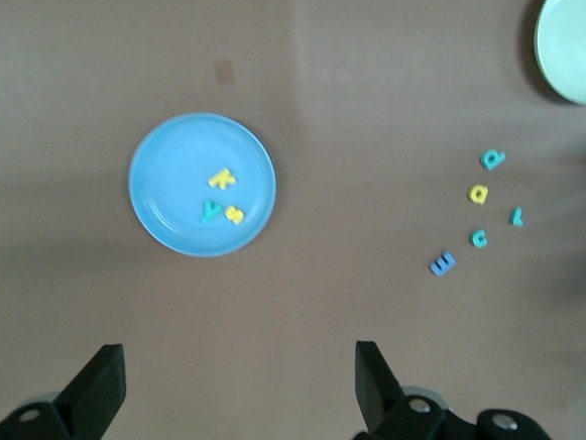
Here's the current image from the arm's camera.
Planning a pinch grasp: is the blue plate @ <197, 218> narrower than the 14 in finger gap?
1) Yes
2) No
1)
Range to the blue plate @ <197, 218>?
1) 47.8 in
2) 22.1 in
2)
